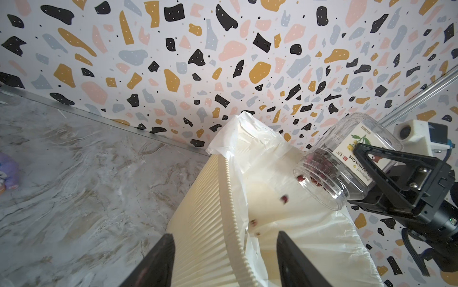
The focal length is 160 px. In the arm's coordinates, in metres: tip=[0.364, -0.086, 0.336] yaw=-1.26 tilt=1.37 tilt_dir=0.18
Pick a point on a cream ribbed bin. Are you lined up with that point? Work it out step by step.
Cream ribbed bin: pixel (210, 259)
Where the gripper would land, going straight down: below the picture
Offset right in the picture ≈ 0.030 m
Offset up in the picture ≈ 0.016 m
Picture right, in the arm's axes = (cos(yaw), sin(yaw)) = (cos(-1.26), sin(-1.26)) = (0.306, -0.952)
Picture up, in the arm's axes = (-sin(yaw), cos(yaw)) = (0.952, 0.306)
Move = offset right × picture right + offset up × picture up = 0.030 × (0.306, -0.952) + 0.016 × (0.952, 0.306) = (0.024, -0.024) m
Goal = tip + move = (0.364, -0.086) + (0.024, -0.024) = (0.388, -0.110) m
Distance to move = √(0.024² + (-0.024)²) = 0.034 m
Lined up (within 0.02 m)? 0.034 ≥ 0.02, so no
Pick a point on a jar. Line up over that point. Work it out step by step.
Jar: pixel (330, 172)
Where the gripper would land, going straight down: below the picture
Offset right in the picture ≈ 0.141 m
Offset up in the picture ≈ 0.100 m
Picture right, in the arm's axes = (cos(yaw), sin(yaw)) = (cos(-1.26), sin(-1.26)) = (0.306, -0.952)
Picture up, in the arm's axes = (-sin(yaw), cos(yaw)) = (0.952, 0.306)
Move = offset right × picture right + offset up × picture up = 0.141 × (0.306, -0.952) + 0.100 × (0.952, 0.306) = (0.138, -0.104) m
Goal = tip + move = (0.364, -0.086) + (0.138, -0.104) = (0.502, -0.190) m
Distance to move = √(0.138² + (-0.104)²) = 0.173 m
Already lined up (within 0.02 m)? 0.173 ≥ 0.02, so no
